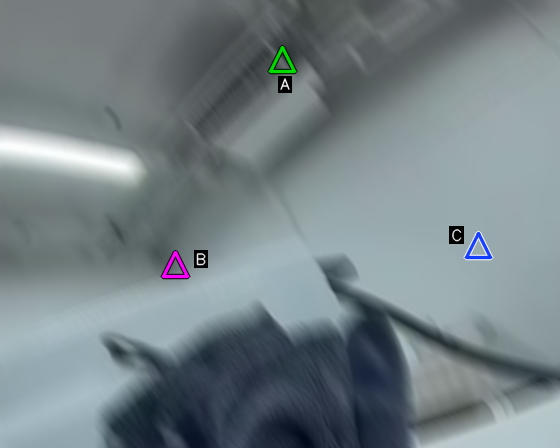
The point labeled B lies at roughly 3.97 m from the camera.
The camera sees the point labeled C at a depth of 2.16 m.
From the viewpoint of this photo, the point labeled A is 2.35 m away.
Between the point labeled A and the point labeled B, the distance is 2.63 m.
